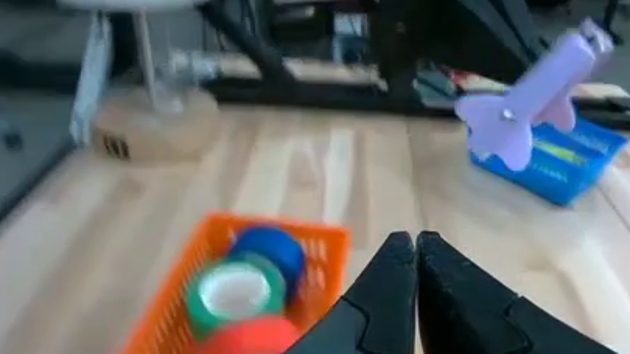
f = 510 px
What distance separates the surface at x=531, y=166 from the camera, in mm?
Approx. 513mm

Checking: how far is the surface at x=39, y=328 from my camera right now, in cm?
Approx. 37.4cm

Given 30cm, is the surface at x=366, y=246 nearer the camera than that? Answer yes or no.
No

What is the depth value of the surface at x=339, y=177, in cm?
Approx. 54.8cm

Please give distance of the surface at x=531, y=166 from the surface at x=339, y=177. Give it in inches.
Approx. 8.0in

